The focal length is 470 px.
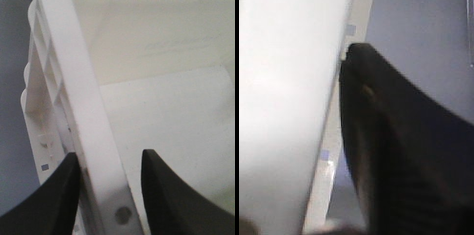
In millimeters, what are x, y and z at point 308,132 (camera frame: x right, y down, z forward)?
(-10, 3, 103)

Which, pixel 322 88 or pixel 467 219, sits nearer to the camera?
pixel 467 219

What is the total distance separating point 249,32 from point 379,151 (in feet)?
0.126

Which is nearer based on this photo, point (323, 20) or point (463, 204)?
point (463, 204)

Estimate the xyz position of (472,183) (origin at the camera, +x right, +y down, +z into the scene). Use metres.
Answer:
(0.016, 0.009, 0.063)

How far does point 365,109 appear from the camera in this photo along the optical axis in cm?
10.6

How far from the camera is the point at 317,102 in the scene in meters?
0.103

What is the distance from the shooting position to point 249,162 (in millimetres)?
101

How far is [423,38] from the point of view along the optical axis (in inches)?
43.31

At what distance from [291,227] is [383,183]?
0.021 meters

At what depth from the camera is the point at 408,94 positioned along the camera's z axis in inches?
3.84

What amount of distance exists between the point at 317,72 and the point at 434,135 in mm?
35

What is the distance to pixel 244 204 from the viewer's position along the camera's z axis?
0.100 meters

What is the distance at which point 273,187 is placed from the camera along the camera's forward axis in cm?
10.0

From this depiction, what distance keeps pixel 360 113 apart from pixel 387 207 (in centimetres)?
2.8

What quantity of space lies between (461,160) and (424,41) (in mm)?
1056

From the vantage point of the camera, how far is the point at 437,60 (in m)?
1.100

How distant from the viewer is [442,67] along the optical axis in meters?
1.097

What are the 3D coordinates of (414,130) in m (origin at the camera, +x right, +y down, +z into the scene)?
(0.010, 0.002, 0.083)
